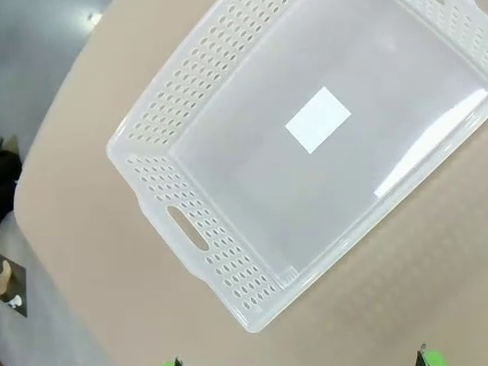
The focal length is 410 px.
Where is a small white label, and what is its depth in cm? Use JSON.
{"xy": [318, 119], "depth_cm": 34.6}
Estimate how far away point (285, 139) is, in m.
0.36
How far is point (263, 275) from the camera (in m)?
0.37
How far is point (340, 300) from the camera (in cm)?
36.4
